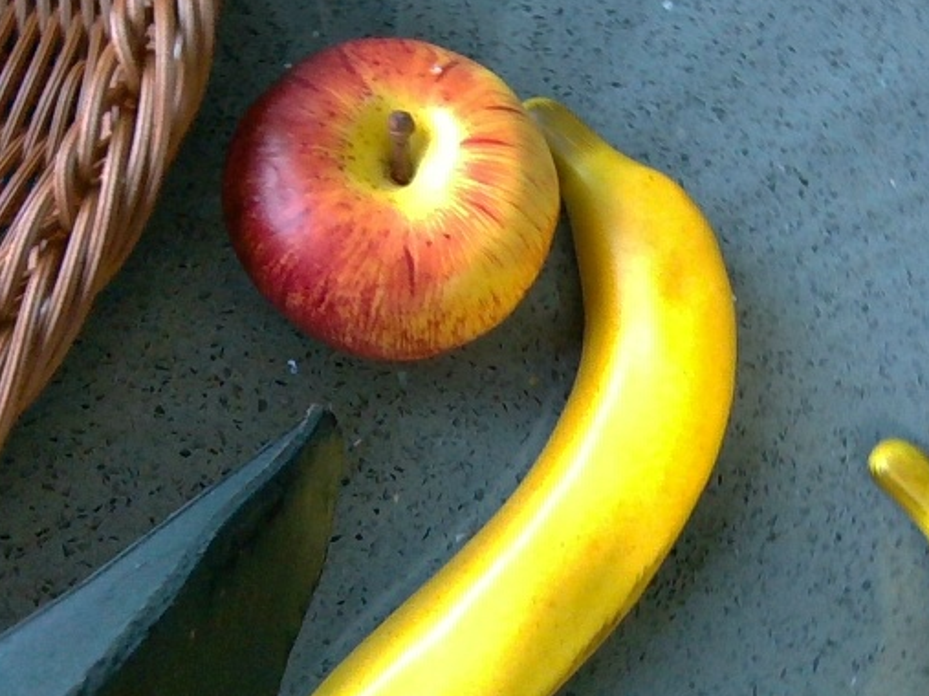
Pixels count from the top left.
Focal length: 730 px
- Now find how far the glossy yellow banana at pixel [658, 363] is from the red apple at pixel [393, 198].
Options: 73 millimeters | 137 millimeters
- 73 millimeters
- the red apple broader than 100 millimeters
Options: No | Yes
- No
